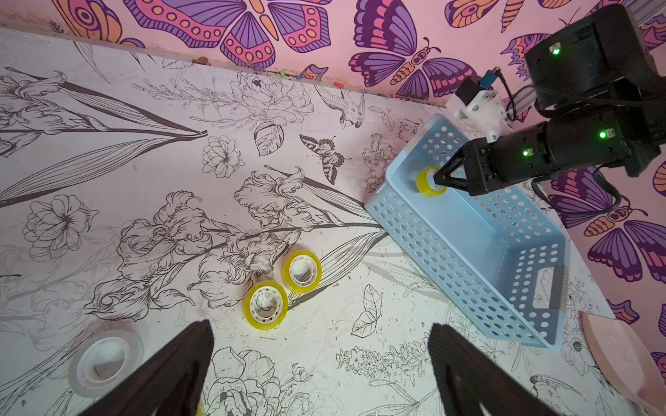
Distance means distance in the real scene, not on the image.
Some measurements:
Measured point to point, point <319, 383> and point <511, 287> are 0.339m apart.
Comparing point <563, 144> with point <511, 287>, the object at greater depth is point <511, 287>.
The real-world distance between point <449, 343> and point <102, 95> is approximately 0.441m.
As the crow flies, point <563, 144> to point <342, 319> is 0.283m.
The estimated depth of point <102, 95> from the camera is 0.307m.
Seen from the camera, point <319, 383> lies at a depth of 0.257m.
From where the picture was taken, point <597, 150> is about 0.198m away.
